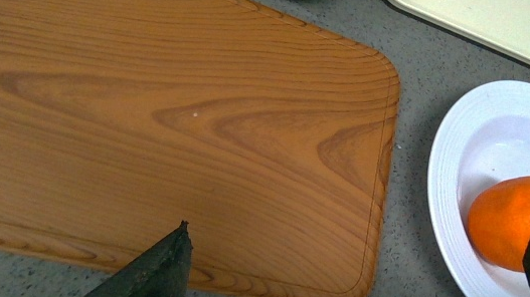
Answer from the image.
**Forward distance along the gripper's axis, fingertips to the plate at column 510, row 129, in centimeters? No need to be exact. Answer in JSON.**
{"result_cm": 25}

**my fingertips and the orange at column 516, row 208, less than 11 centimeters apart? Answer in JSON.**
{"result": false}

**Quick sanity check: is the wooden board at column 163, row 99 closer than 10 centimeters to the end effector tips? Answer in JSON.**
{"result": false}

**How far is the plate at column 510, row 129 displaced sideways from the gripper fingers, in centimeters? No need to be exact. Answer in JSON. Positive means right.**
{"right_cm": 16}

